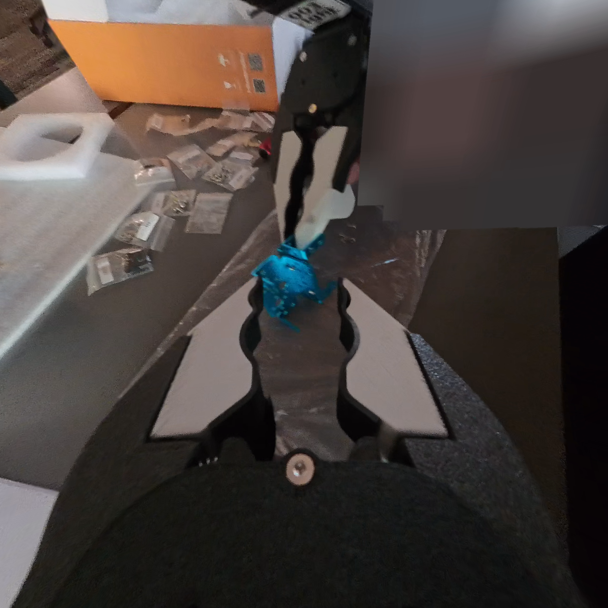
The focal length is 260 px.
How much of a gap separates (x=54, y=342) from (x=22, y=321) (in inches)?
1.48

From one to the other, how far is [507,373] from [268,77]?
0.421m

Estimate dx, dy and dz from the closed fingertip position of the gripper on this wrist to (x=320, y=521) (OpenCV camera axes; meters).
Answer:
(0.003, 0.052, -0.108)

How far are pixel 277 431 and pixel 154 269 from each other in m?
0.190

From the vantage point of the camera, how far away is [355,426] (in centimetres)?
7.3

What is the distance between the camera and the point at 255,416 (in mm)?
74

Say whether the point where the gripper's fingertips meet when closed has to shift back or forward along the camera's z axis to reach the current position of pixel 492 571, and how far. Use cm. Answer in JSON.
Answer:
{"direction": "back", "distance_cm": 11.3}

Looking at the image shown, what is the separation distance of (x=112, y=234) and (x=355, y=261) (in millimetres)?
255

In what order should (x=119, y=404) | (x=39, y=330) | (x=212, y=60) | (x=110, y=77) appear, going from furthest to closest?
(x=110, y=77) > (x=212, y=60) > (x=39, y=330) > (x=119, y=404)

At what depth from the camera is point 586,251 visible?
0.749ft

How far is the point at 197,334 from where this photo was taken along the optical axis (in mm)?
92

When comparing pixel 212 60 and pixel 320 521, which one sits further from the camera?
pixel 212 60

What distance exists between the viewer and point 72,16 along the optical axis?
310mm

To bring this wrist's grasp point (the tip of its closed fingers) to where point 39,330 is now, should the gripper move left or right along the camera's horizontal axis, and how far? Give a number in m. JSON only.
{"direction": "left", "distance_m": 0.230}

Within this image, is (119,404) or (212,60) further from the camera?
(212,60)

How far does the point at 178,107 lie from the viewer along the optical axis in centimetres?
38.0

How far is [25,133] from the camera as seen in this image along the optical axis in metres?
0.331

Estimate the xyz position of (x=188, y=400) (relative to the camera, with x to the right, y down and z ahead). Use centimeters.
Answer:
(-3.1, 2.6, 6.9)

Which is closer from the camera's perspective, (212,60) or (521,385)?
(521,385)

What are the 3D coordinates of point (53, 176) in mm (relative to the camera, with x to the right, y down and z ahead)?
(-293, -149, 298)

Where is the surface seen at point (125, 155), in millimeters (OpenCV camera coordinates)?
(-229, -192, 329)

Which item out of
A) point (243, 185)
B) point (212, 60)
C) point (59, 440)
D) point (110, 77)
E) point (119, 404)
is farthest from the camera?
point (110, 77)

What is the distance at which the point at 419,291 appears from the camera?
0.233 meters

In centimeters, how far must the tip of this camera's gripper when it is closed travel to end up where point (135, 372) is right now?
16.1

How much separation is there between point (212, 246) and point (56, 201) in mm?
197

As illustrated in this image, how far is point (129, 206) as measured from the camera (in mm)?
282

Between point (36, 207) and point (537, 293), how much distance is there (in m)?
0.520
